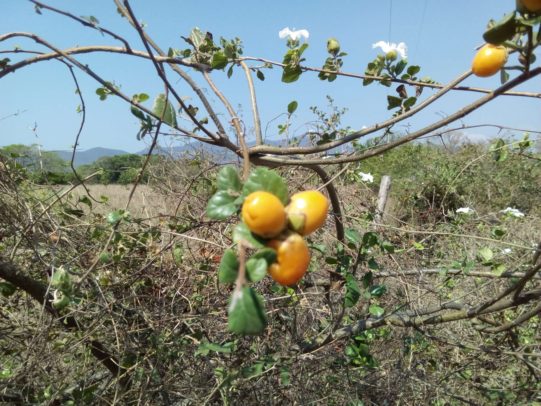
Prompt: Estimate the green leaf at [246, 312]'s real width, not how big it looks in the image.
Response: 2.2 centimetres.

Prompt: What's the minimum gripper opening that fits around the cluster of orange fruit at [286, 228]?
A) 4.8 centimetres
B) 7.1 centimetres
Response: A

Prompt: How wide should I open the fingers to get around the orange fruit at [289, 258]?
Response: 2.4 centimetres.

Prompt: depth from camera for the orange fruit at [289, 258]
A) 31.8 centimetres
B) 19.4 centimetres
Response: B

Prompt: Can you measure the cluster of orange fruit at [286, 228] to the green leaf at [246, 312]?
A) 5.4 centimetres
B) 8.6 centimetres
C) 2.1 centimetres
D) 3.4 centimetres
Response: A

